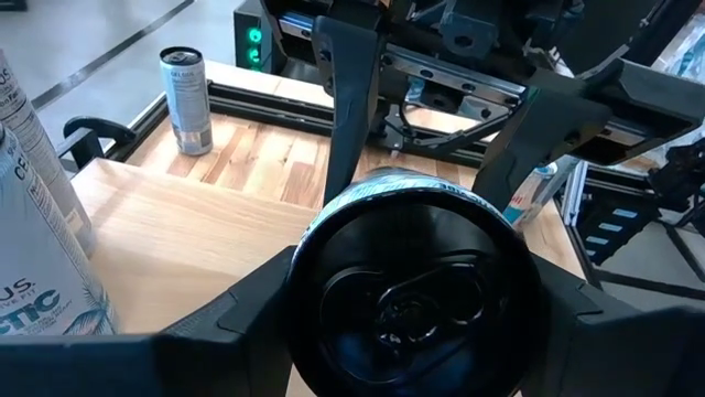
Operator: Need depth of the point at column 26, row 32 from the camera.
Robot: 2340 millimetres
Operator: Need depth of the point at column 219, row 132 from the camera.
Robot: 633 millimetres
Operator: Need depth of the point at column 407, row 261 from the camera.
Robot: 76 millimetres
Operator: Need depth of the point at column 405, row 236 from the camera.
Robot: 76 millimetres
